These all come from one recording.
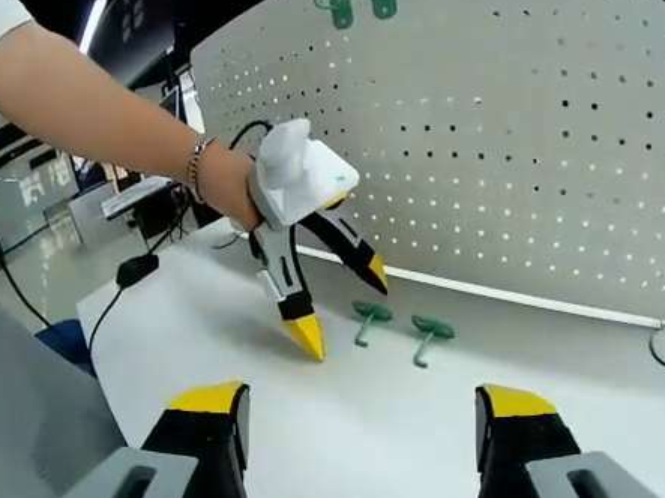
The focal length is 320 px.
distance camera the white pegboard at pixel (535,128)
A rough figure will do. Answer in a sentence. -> The white pegboard at pixel (535,128) has a depth from the camera of 21cm.
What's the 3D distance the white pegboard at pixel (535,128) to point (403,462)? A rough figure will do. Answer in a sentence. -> A straight line from the white pegboard at pixel (535,128) to point (403,462) would be 28cm long.
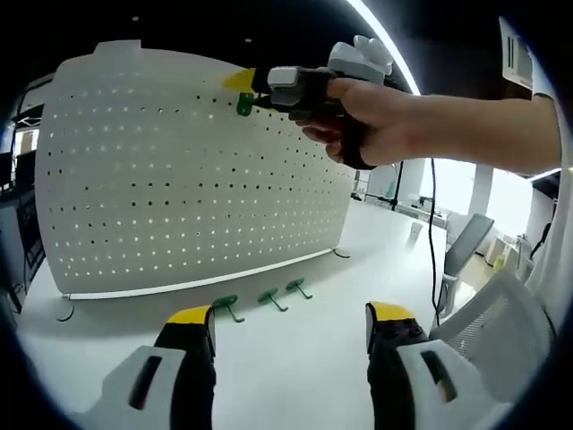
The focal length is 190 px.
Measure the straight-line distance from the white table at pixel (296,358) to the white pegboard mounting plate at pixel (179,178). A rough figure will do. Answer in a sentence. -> The white table at pixel (296,358) and the white pegboard mounting plate at pixel (179,178) are 29cm apart.
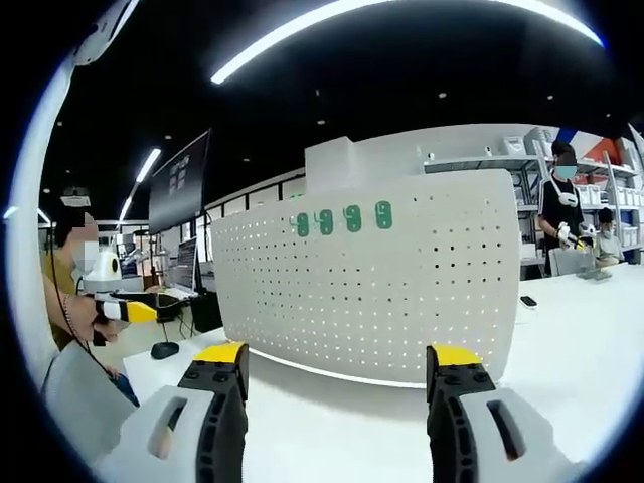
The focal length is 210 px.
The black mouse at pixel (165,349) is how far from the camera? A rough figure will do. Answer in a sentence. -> From the lens, the black mouse at pixel (165,349) is about 41cm away.
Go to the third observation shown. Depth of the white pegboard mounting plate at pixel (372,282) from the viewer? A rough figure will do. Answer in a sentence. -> From the lens, the white pegboard mounting plate at pixel (372,282) is about 35cm away.
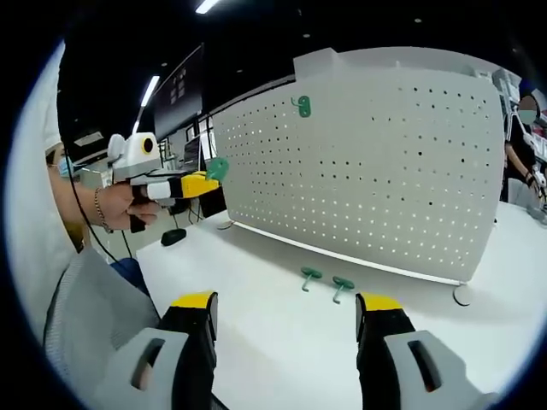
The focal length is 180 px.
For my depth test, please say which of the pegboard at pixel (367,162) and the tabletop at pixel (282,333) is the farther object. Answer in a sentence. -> Of the pegboard at pixel (367,162) and the tabletop at pixel (282,333), the camera is farther from the pegboard.
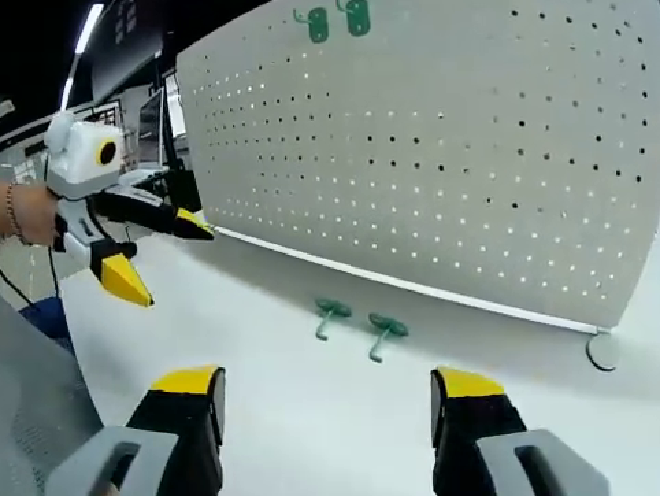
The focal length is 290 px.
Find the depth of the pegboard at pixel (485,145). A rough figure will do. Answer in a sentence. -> Seen from the camera, the pegboard at pixel (485,145) lies at a depth of 23cm.
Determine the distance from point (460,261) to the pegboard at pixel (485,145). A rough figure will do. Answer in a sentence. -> The straight-line distance between point (460,261) and the pegboard at pixel (485,145) is 13cm.
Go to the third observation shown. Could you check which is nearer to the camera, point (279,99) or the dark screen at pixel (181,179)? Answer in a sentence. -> Measured from the camera, the closer of point (279,99) and the dark screen at pixel (181,179) is the dark screen at pixel (181,179).
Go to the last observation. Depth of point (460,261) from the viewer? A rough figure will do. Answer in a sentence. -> Point (460,261) lies at roughly 29cm from the camera.
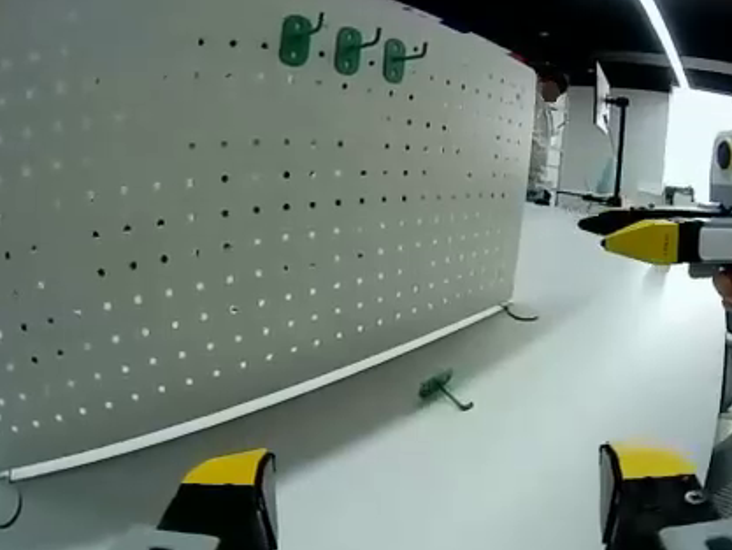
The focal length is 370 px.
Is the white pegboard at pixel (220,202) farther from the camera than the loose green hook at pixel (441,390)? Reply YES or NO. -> NO
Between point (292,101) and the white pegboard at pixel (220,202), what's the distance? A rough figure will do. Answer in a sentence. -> The straight-line distance between point (292,101) and the white pegboard at pixel (220,202) is 10cm.
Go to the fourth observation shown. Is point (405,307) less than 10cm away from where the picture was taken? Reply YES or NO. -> NO
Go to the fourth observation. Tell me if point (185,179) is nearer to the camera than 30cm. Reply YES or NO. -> YES
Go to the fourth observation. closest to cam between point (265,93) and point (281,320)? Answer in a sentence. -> Point (265,93) and point (281,320) differ in depth, and the closer of them is point (281,320).
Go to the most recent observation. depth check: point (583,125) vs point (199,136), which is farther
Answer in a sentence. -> Depth comparison of point (583,125) and point (199,136): the farther is point (583,125).
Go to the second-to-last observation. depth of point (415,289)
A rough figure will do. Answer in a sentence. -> The distance from the camera to point (415,289) is 34cm.
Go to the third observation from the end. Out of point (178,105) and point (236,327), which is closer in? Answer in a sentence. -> In the depth comparison of point (178,105) and point (236,327), the closer one is point (236,327).
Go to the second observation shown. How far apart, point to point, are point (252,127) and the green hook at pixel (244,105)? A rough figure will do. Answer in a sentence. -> The actual distance between point (252,127) and the green hook at pixel (244,105) is close to 4cm.
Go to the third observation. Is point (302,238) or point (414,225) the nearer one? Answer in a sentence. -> Of point (302,238) and point (414,225), nearest the camera position is point (414,225).
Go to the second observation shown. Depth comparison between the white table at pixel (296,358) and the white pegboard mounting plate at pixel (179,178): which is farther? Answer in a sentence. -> Between the white table at pixel (296,358) and the white pegboard mounting plate at pixel (179,178), the greater distance from the camera belongs to the white pegboard mounting plate.
